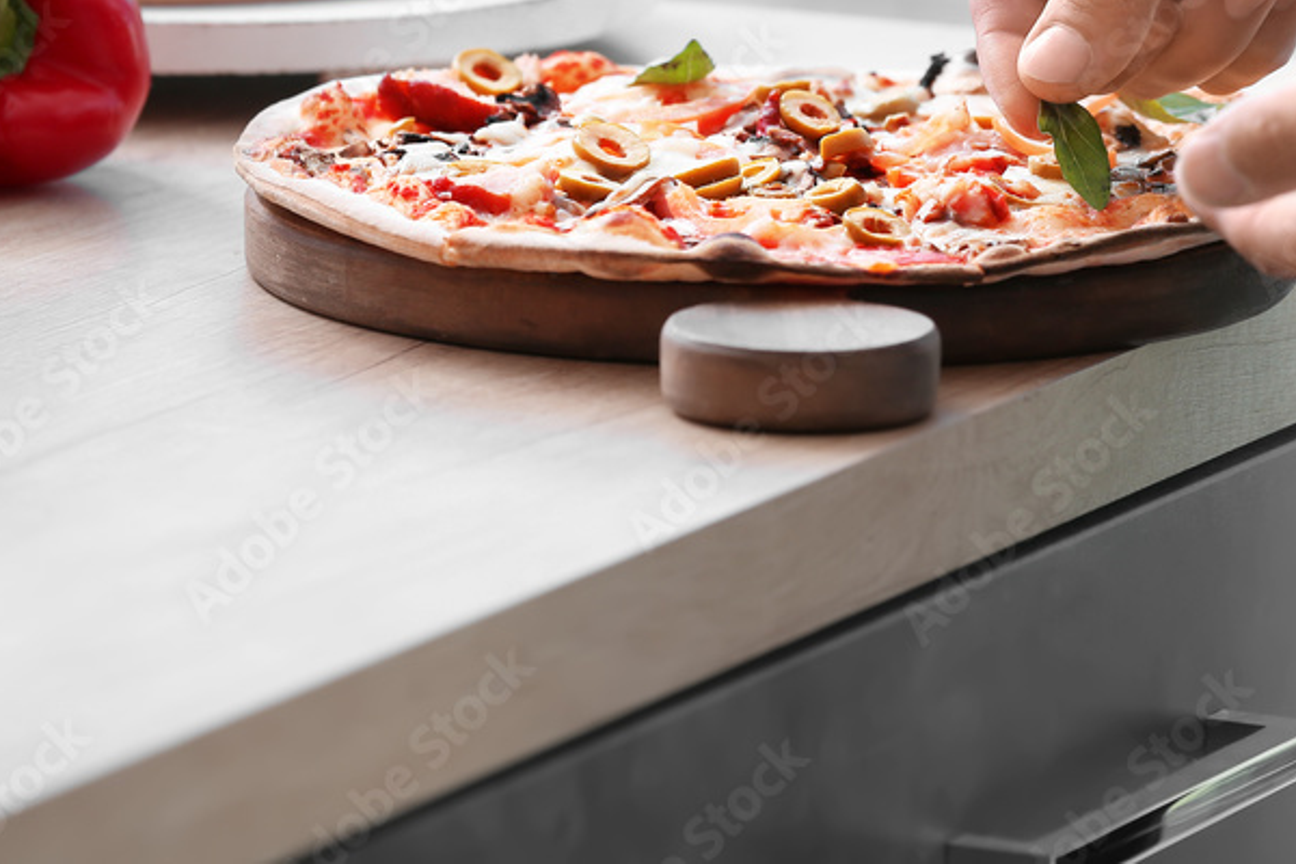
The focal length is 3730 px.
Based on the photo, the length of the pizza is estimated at 11.0 inches.
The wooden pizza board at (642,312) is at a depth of 40.6 inches.
